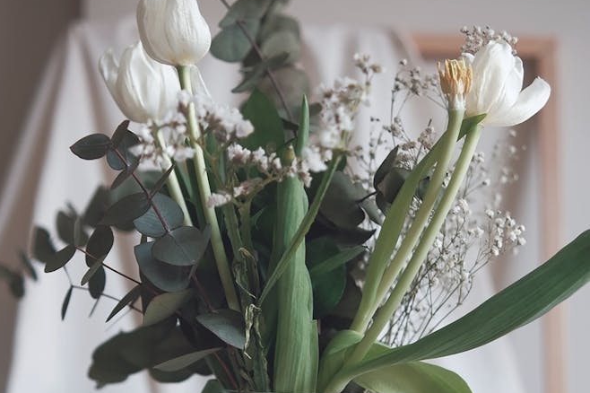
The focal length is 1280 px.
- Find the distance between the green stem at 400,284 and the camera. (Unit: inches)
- Roughly 29.8 in.
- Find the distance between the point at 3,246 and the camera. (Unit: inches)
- Roughly 64.3 in.
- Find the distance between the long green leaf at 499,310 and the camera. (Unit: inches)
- Roughly 28.7 in.
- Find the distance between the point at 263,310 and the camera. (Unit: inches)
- Roughly 30.8 in.
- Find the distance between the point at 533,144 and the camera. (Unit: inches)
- Roughly 70.6 in.
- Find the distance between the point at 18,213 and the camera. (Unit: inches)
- Roughly 64.7 in.
